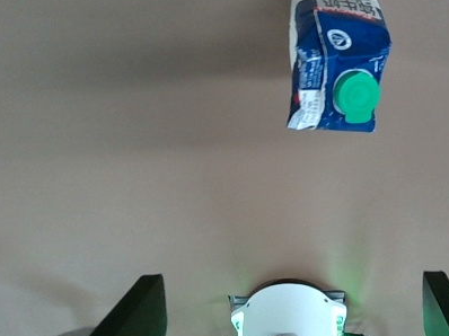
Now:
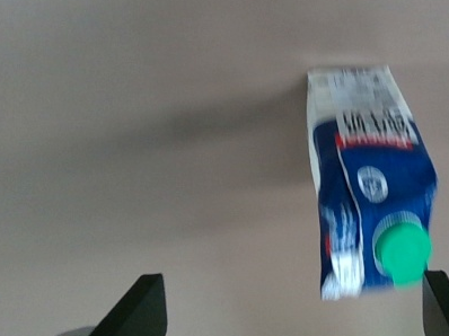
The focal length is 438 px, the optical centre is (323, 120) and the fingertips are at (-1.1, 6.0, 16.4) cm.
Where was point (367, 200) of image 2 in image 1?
[333, 46]
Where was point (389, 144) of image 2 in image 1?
[357, 15]
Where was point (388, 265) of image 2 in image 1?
[343, 103]
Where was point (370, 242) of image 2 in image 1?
[331, 82]
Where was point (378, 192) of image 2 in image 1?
[343, 43]
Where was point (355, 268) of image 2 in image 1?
[317, 103]
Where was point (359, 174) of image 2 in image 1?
[329, 32]
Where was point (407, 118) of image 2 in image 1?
[375, 7]
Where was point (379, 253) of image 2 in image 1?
[337, 91]
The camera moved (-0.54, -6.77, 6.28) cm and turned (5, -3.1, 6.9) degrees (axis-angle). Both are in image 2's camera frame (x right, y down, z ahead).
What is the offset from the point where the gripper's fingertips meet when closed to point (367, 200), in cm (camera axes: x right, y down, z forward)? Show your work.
Match in image 1: (333, 46)
Lens distortion: small
Without the rotation = (333, 46) rotated by (-5, 3.1, -6.9) degrees = (350, 83)
Disparity in y = 83 − 200 = -117 px
Pixels from centre = 83 − 120 = -37 px
Depth = (focal length × move down − pixels from centre × move ahead) ÷ disparity = (438 × (-6.77) − (-37) × 6.28) ÷ (-117) = (-2965.26 − (-232.36)) ÷ (-117) = -2732.9 ÷ (-117) = 23.4 cm
Right of the camera = (x − centre x) × depth ÷ focal length = (367 − 323) × 23.4 ÷ 438 = 2.4 cm
Down from the camera = (y − centre y) × depth ÷ focal length = (200 − 120) × 23.4 ÷ 438 = 4.3 cm
Offset = (right, down, depth) − fingertips = (2.4, 4.3, 23.4) − (-1.1, 6.0, 16.4) = (3.5, -1.7, 7.0) cm
Would the fingertips close on that exact spot? no
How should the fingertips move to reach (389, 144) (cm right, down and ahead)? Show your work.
Match in image 1: (357, 15)
Lens distortion: small
Without the rotation = (357, 15) rotated by (-5, 3.1, -6.9) degrees = (370, 50)
Disparity in y = 50 − 144 = -94 px
Pixels from centre = 50 − 120 = -70 px
Depth = (focal length × move down − pixels from centre × move ahead) ÷ disparity = (438 × (-6.77) − (-70) × 6.28) ÷ (-94) = (-2965.26 − (-439.6)) ÷ (-94) = -2525.66 ÷ (-94) = 26.9 cm
Right of the camera = (x − centre x) × depth ÷ focal length = (389 − 323) × 26.9 ÷ 438 = 4.1 cm
Down from the camera = (y − centre y) × depth ÷ focal length = (144 − 120) × 26.9 ÷ 438 = 1.5 cm
Offset = (right, down, depth) − fingertips = (4.1, 1.5, 26.9) − (-1.1, 6.0, 16.4) = (5.2, -4.5, 10.5) cm
Would the fingertips close on that exact spot? no
